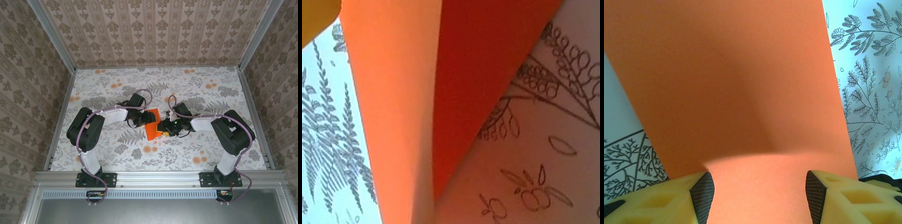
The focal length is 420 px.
Q: I'm trying to tell which is farther from the camera, point (532, 73) or the paper seen at (401, 177).
A: The paper seen at (401, 177)
Q: hey which is further back, point (360, 11) or point (552, 43)
A: Point (360, 11)
Q: Say the depth of point (571, 176). (Unit: centimetres)
A: 8.6 cm
Q: Point (360, 37) and point (594, 159): which of them is farther from the lens?
A: Point (360, 37)
Q: 5 cm: is point (447, 98) farther than that from the camera? Reply YES or NO.
A: YES
Q: What distance separates the paper seen at (401, 177) from point (532, 73)? (Unit: centimetres)
A: 6.6 cm
Q: Find the real distance, not the image one, between point (594, 159) and point (552, 43). (Unit: centimetres)
A: 2.3 cm
